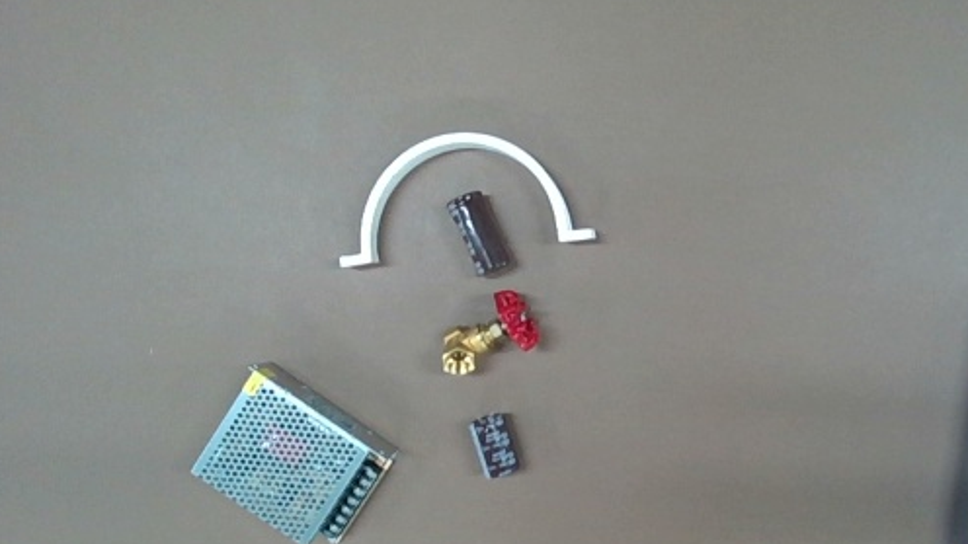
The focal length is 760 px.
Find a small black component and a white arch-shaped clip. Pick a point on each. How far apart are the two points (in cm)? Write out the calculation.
Small black component: pixel (473, 217), depth: about 57.9 cm
White arch-shaped clip: pixel (447, 143), depth: about 58.0 cm
Gap across the image: about 6.1 cm
Depth gap = 58.0 - 57.9 = 0.1 cm
Total distance = sqrt(gap across the image^2 + depth gap^2) = sqrt(6.1^2 + 0.1^2) = 6.1 cm
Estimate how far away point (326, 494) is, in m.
0.593
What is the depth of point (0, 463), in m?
0.634
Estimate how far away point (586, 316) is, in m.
0.611
